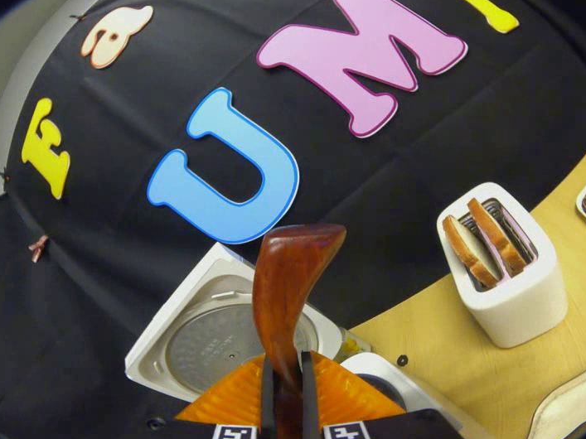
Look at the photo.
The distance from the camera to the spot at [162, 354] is 10 inches.
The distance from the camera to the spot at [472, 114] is 16 inches.
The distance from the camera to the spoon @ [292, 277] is 4 inches.
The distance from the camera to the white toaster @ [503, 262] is 9 inches.
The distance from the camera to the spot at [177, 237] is 25 inches.
